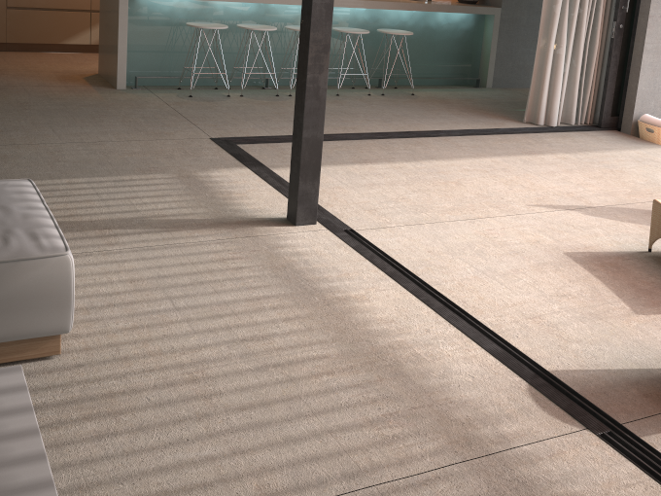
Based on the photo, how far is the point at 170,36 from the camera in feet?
25.8

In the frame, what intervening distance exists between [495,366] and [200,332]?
1.12m

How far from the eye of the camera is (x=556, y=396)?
3083 millimetres

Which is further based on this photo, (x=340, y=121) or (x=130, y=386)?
(x=340, y=121)

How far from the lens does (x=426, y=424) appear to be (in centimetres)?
287

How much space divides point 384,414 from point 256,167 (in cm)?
295

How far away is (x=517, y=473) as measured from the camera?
265cm

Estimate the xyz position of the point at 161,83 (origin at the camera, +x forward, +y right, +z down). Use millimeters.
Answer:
(7971, -1566, -1527)

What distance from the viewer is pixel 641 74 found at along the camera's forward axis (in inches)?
293

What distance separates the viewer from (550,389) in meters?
3.13

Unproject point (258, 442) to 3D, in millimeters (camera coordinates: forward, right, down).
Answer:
(2728, -214, 578)

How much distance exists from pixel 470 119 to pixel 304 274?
413cm

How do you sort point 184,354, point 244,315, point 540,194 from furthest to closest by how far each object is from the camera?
1. point 540,194
2. point 244,315
3. point 184,354

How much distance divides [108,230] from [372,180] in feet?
6.17

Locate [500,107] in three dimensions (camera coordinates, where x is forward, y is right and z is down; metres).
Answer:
(8.32, 1.68, -1.38)

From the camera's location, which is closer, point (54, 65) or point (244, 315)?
point (244, 315)

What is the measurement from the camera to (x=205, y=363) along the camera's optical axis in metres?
3.16

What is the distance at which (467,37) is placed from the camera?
9.24 meters

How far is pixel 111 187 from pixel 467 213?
2.06 metres

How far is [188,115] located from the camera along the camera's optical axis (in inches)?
271

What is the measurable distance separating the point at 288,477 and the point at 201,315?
1.09 m

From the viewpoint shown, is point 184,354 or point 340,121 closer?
point 184,354

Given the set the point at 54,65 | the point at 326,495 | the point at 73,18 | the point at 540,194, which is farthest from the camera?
the point at 73,18
